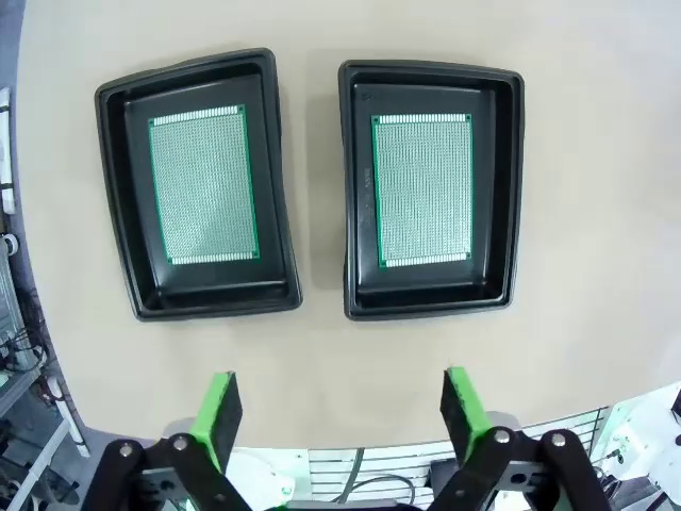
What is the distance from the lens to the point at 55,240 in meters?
0.284

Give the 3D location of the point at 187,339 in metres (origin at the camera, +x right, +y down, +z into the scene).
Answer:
(-0.138, 0.071, 0.321)

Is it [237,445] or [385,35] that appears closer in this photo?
[385,35]

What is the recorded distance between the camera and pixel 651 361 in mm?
375

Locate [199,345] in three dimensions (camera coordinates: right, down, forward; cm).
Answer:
(-12.7, 7.7, 32.4)

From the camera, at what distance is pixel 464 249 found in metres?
0.309

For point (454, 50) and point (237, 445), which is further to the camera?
point (237, 445)

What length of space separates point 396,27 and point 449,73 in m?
0.057

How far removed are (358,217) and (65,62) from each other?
11.45 inches

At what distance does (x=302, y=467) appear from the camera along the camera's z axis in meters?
0.543

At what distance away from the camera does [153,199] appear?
0.916 ft

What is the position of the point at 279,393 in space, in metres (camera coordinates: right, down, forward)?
(-0.058, 0.126, 0.344)

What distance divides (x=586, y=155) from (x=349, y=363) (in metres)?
0.290

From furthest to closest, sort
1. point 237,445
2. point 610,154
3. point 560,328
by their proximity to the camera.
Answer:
point 237,445
point 560,328
point 610,154

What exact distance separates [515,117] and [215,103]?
224mm

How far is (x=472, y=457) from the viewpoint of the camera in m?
0.084

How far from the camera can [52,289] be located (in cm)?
29.9

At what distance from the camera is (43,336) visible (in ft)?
4.097

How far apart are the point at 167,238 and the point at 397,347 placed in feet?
0.718

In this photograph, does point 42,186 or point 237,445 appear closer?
point 42,186

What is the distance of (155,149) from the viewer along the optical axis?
0.873 feet

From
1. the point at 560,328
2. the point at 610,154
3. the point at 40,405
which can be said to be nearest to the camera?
the point at 610,154

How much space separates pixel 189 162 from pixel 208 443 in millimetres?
227
